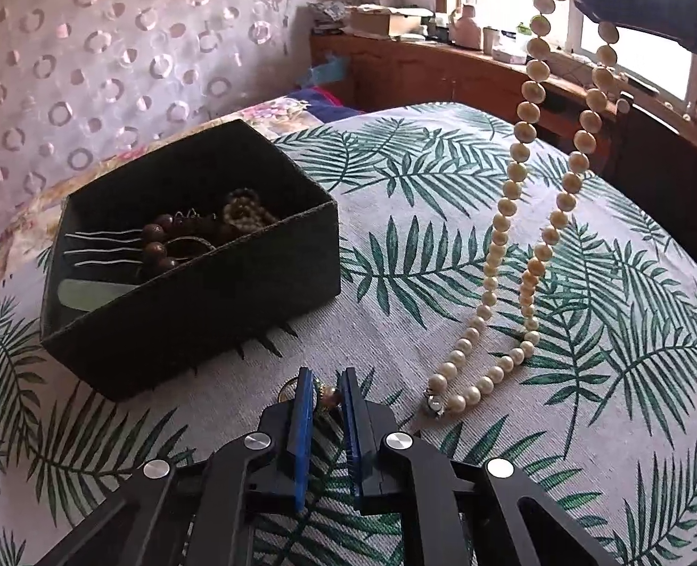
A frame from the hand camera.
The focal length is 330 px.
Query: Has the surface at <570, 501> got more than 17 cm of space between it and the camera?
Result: no
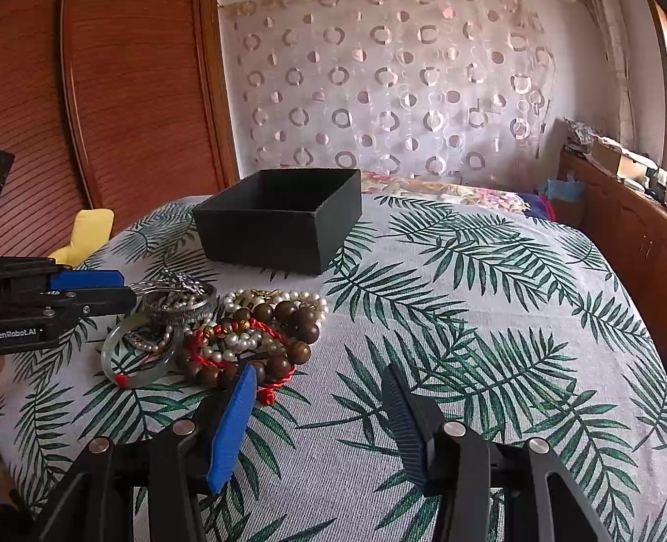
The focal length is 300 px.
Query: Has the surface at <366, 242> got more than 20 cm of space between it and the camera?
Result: yes
